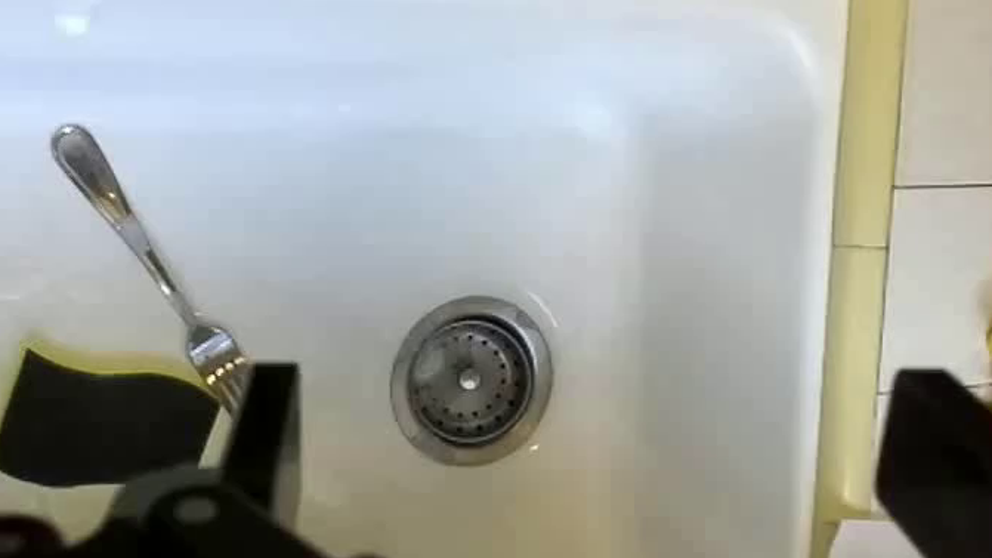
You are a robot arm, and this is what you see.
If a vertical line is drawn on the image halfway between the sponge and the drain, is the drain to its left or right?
right
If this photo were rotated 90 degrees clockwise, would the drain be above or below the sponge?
below
